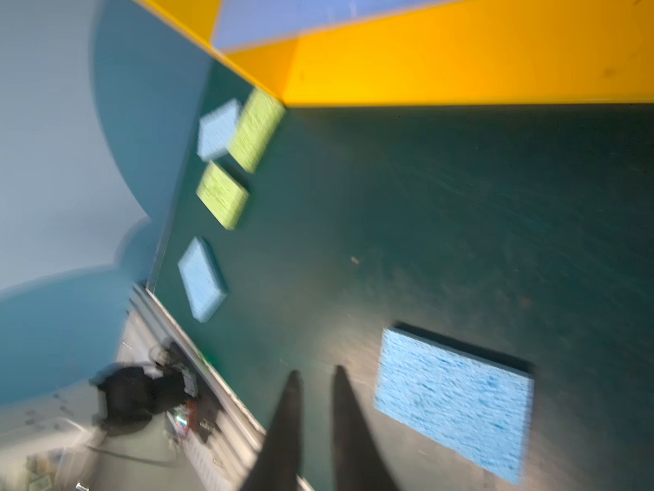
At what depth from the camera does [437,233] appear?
0.292 meters

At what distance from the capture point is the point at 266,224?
43.8cm

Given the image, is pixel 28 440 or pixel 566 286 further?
pixel 28 440

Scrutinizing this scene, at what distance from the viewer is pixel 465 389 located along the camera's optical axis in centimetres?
25.5

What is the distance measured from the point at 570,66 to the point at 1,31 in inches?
30.17

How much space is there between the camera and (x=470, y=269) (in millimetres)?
274

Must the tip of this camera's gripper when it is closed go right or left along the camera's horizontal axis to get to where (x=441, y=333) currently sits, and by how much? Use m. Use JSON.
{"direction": "right", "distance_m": 0.118}

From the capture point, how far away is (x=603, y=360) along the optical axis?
0.222 metres

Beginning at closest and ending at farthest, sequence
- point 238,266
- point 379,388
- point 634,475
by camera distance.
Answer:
point 634,475
point 379,388
point 238,266

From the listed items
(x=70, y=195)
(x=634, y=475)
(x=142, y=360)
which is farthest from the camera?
(x=142, y=360)

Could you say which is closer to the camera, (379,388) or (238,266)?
(379,388)

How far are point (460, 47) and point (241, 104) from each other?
1.261 ft

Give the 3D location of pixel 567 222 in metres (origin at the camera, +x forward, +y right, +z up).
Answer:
(0.237, 0.196, 0.018)

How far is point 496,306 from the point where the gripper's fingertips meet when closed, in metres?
0.227

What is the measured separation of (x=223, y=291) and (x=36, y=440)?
0.871 feet

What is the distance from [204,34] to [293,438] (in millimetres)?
385

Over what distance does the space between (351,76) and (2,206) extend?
2.130 feet

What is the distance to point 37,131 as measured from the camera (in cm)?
46.2

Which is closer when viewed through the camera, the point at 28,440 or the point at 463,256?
the point at 463,256

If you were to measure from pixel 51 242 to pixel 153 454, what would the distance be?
17.77 inches

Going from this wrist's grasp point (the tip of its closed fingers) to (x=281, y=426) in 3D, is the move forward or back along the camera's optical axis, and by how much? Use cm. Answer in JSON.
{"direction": "back", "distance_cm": 2.6}

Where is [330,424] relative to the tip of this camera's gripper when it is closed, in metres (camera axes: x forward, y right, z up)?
(0.247, 0.010, -0.154)

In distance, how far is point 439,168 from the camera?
0.969ft

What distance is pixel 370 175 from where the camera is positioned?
0.341 m

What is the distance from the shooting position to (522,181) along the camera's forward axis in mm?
255

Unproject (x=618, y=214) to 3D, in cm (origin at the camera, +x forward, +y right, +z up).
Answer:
(22.1, 22.0, 2.3)

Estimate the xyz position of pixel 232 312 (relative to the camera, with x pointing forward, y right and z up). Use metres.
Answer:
(0.466, -0.161, -0.104)
